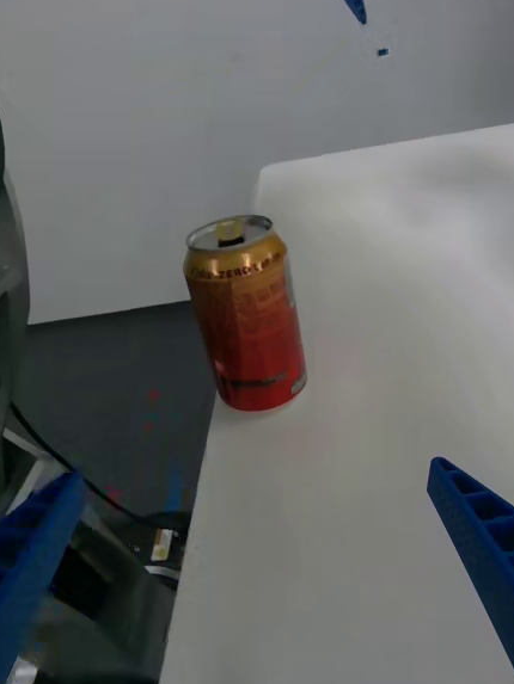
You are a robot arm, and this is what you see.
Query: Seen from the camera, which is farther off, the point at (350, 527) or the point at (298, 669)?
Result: The point at (350, 527) sits farther back.
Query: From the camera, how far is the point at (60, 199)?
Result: I'd estimate 1.83 m.
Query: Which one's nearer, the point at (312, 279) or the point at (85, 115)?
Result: It looks like the point at (312, 279) is nearer.
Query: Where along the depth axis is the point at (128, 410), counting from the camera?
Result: Depth: 1.74 m.
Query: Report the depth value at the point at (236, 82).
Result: I'd say 1.59 m.
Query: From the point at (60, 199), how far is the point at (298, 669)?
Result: That's roughly 1.95 m.
